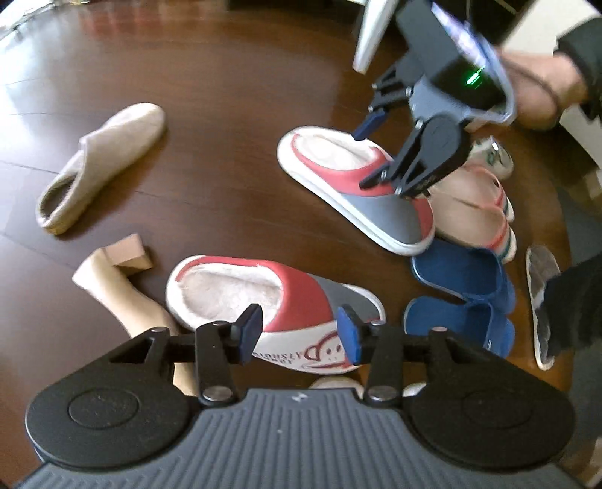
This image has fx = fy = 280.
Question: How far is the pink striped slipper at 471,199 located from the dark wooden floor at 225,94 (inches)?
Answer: About 20.0 inches.

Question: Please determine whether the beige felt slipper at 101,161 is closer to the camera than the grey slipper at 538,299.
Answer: Yes.

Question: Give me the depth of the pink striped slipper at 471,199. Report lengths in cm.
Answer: About 45.9 centimetres.

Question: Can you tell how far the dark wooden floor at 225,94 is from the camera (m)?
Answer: About 0.466 metres.

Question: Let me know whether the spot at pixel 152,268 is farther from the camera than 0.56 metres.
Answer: No.

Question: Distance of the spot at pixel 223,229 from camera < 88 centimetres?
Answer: Yes.

